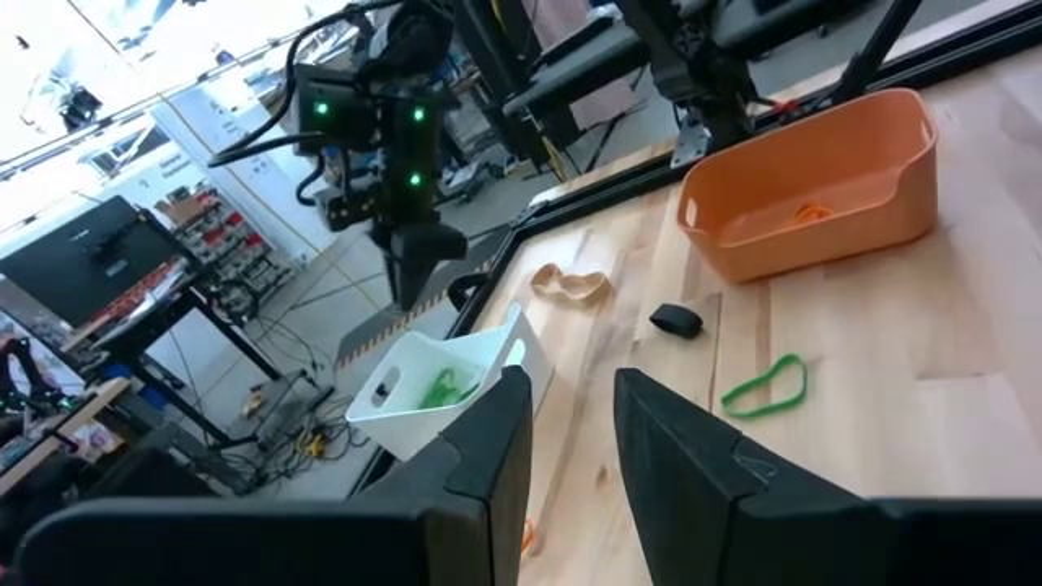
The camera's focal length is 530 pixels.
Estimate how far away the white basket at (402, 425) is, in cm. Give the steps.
True size ≈ 21.8 cm
Opposite edges: (347, 418), (542, 346)
Size in pixels = sqrt((542 - 347)^2 + (418 - 346)^2) = 208 px
Distance = focal length * true size / size in pixels = 530 * 21.8 / 208 = 55.5 cm
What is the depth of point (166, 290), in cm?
288.3
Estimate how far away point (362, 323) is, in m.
3.86
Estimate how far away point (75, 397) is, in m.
2.49
